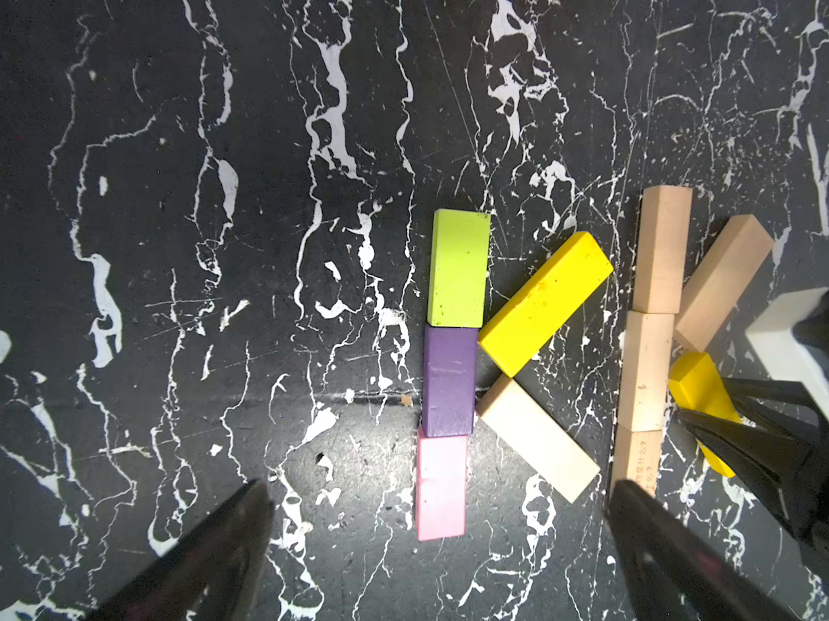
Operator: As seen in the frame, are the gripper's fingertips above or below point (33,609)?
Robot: above
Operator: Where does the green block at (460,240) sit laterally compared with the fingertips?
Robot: right: 8 millimeters
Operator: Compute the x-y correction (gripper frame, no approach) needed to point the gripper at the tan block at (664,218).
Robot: right: 138 millimeters; up: 35 millimeters
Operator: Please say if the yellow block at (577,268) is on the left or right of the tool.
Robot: right
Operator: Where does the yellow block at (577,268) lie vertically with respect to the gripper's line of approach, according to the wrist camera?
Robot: up: 12 millimeters
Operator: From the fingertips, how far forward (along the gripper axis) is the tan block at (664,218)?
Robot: 156 millimeters
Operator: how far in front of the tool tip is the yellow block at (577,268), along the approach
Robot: 133 millimeters
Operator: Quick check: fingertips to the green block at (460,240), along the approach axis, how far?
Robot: 123 millimeters
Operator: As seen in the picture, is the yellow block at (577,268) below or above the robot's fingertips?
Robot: above
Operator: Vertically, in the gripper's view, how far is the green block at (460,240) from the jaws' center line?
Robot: up: 31 millimeters
